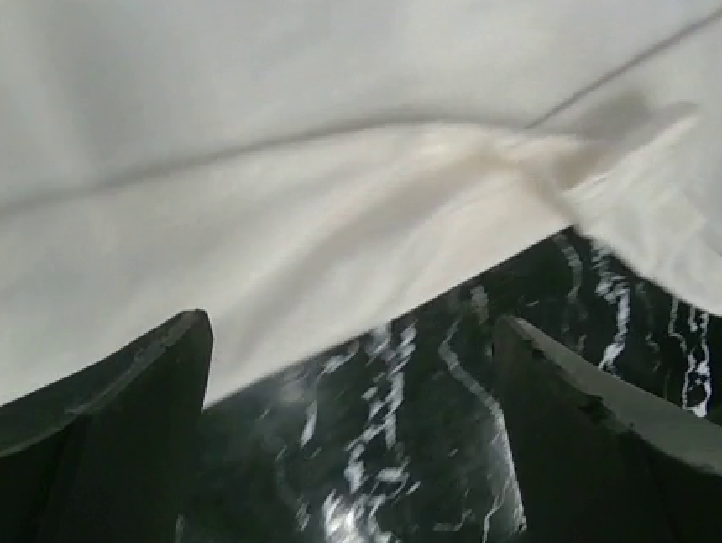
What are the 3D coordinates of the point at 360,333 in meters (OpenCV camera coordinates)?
(0.000, 0.028, 0.293)

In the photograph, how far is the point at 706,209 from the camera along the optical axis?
0.37m

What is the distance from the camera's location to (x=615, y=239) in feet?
1.09

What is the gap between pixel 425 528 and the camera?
344mm

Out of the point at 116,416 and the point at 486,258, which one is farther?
the point at 486,258

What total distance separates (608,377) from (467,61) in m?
0.21

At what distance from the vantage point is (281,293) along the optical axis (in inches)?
10.62

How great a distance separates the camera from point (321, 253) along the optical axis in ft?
0.90

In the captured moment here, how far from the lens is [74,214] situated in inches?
9.21

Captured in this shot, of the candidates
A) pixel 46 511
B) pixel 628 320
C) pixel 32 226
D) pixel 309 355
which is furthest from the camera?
pixel 628 320

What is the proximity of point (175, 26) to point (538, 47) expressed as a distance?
0.536 feet

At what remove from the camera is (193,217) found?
250 mm

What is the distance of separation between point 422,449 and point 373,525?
0.146ft

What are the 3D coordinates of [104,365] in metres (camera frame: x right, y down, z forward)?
(-0.043, 0.016, 0.109)

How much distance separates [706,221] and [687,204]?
0.02 meters

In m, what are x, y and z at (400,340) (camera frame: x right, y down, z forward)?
(0.019, 0.032, 0.310)

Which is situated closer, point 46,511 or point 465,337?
point 46,511

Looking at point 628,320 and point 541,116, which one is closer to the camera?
point 541,116

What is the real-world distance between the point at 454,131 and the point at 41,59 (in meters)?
0.16

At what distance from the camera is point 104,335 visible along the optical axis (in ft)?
0.81

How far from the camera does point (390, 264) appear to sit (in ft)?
0.94

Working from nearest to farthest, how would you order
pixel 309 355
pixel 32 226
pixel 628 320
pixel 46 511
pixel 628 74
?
pixel 46 511 → pixel 32 226 → pixel 309 355 → pixel 628 74 → pixel 628 320

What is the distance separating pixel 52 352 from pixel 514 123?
0.717ft
